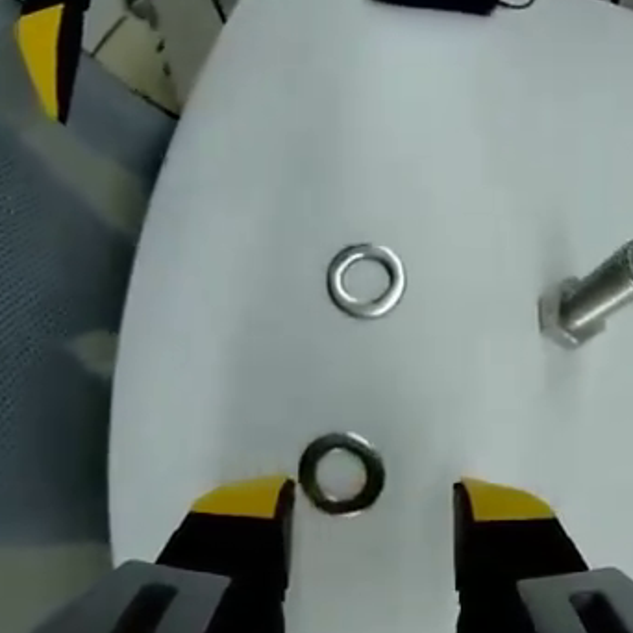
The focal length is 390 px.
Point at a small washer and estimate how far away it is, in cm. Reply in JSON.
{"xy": [348, 443], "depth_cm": 15.7}
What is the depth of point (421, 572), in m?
0.139
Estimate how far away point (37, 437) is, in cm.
14.1
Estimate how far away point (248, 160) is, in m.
0.203
